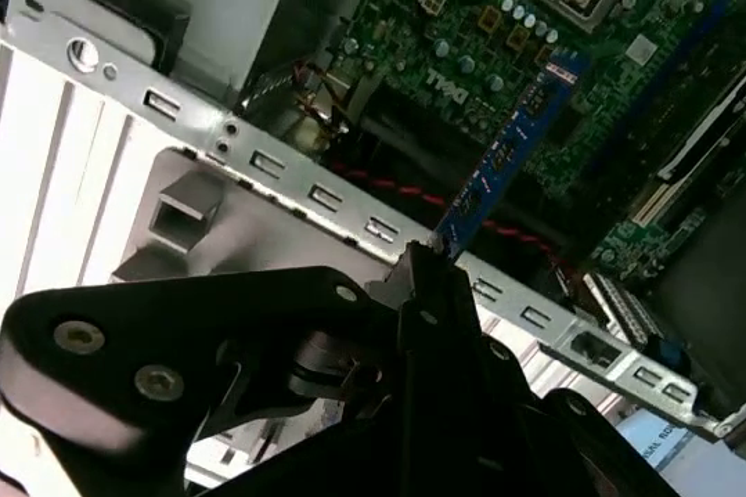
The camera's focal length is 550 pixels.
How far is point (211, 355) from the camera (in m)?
0.084
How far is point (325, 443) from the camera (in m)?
0.083
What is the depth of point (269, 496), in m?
0.070
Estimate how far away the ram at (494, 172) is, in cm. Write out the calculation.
Real size ≈ 6.2 cm
Opposite edges: (446, 245), (575, 53)
Apparent size = √((575 − 446)² + (245 − 53)²) = 231 px
Depth = focal length × real size / apparent size = 550 × 6.2 / 231 = 14.8 cm
